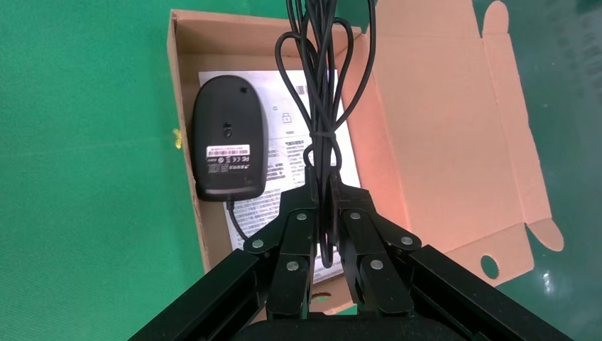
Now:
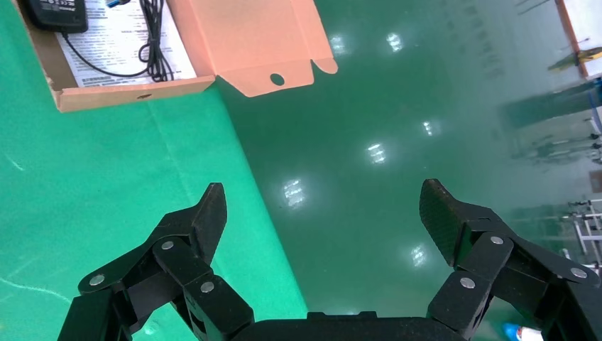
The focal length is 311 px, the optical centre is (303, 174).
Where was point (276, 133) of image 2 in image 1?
hidden
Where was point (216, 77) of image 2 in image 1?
hidden
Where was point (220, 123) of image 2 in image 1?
hidden
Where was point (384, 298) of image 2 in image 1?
out of view
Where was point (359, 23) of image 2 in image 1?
[566, 146]
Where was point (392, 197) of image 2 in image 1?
out of view
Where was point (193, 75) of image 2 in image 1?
hidden
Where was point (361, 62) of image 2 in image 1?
[570, 205]
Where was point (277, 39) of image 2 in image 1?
[490, 200]
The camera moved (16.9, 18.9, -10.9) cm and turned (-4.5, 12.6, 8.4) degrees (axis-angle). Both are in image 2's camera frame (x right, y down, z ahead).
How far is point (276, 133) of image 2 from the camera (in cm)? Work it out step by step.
Match in image 1: hidden, so can't triangulate
Depth by eye: about 51.3 cm
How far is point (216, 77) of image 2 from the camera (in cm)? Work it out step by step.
Match in image 1: hidden, so can't triangulate
Depth by eye: about 43.5 cm
